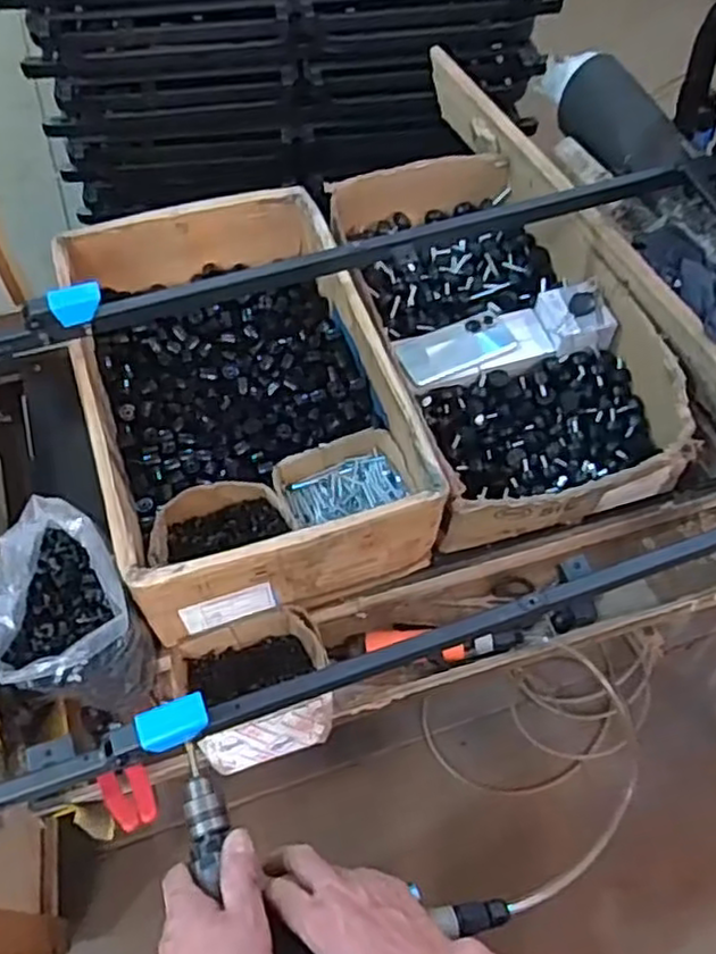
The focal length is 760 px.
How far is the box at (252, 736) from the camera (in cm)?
84.2
